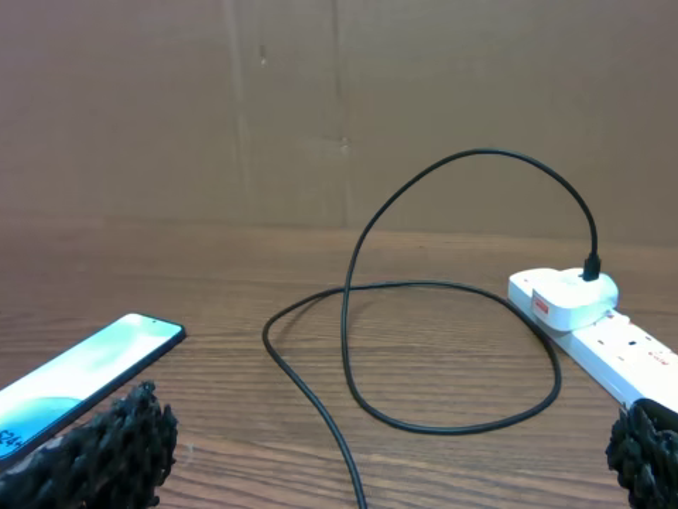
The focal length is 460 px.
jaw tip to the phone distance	37.0cm
